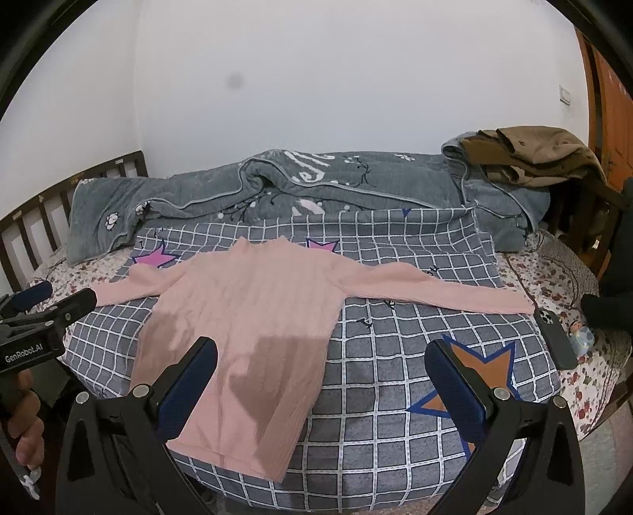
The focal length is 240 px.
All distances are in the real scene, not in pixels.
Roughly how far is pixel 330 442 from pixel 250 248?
0.469 m

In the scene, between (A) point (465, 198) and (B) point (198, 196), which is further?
(B) point (198, 196)

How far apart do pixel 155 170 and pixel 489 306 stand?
1.544 meters

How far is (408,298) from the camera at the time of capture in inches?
15.86

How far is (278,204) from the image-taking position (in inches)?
26.03

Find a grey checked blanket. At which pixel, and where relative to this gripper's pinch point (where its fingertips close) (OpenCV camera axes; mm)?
[395, 396], offset (92, 123, 139)

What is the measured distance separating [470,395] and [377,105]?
103.2cm

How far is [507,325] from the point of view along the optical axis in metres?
0.320

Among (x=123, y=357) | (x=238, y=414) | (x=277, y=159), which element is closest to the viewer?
(x=238, y=414)

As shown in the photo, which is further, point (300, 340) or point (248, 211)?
point (248, 211)

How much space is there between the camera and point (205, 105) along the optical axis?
854 mm

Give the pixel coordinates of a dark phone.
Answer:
[554,337]

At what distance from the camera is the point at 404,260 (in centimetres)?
52.5

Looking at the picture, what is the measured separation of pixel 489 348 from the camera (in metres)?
0.288

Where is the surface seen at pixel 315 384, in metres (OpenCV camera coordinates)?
(-0.008, 0.141, 0.278)

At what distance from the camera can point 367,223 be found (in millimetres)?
610

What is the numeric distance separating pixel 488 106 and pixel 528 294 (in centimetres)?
88.1

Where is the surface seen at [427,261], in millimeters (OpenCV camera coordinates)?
(241, -19, 518)

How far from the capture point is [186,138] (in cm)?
94.9
